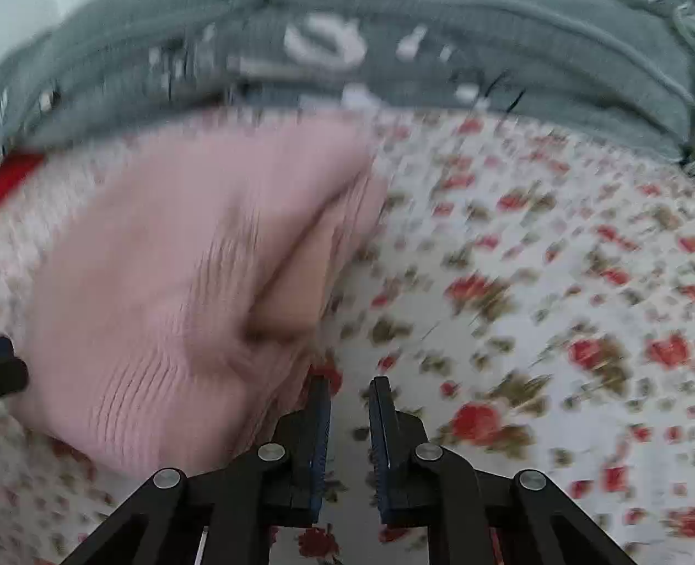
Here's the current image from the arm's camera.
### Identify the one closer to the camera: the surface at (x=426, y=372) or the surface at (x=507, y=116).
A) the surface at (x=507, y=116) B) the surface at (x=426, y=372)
B) the surface at (x=426, y=372)

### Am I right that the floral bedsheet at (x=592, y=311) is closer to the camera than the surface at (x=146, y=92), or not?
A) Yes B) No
A) Yes

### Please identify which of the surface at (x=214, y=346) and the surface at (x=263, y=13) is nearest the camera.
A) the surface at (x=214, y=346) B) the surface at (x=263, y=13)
A) the surface at (x=214, y=346)

